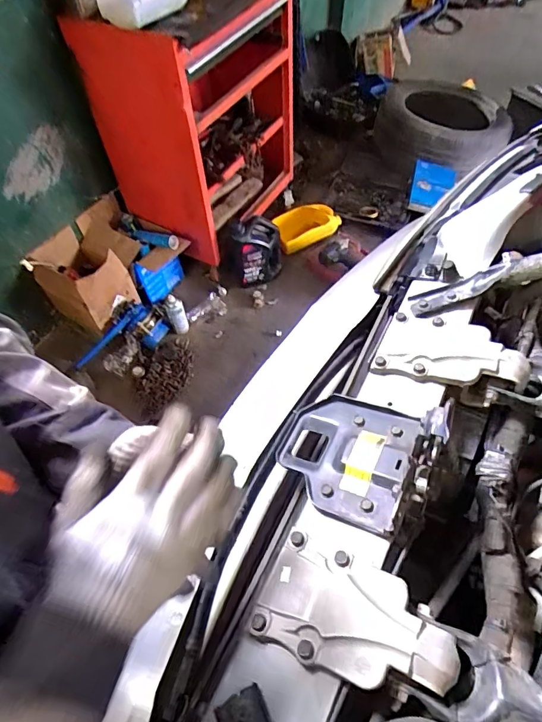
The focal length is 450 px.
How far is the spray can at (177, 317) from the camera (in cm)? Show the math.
Edges: (169, 294), (183, 335)
Physical size ~ 17.0 cm
Size in the image = sqrt((183 - 169)**2 + (335 - 294)**2) = 43 px
Distance from the camera = focal length * physical size / size in the image = 450 * 17.0 / 43 = 177.9 cm
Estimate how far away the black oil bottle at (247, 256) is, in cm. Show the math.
Edges: (251, 216), (251, 286)
Physical size ~ 29.1 cm
Size in the image = 286 - 216 = 70 px
Distance from the camera = focal length * physical size / size in the image = 450 * 29.1 / 70 = 187.1 cm
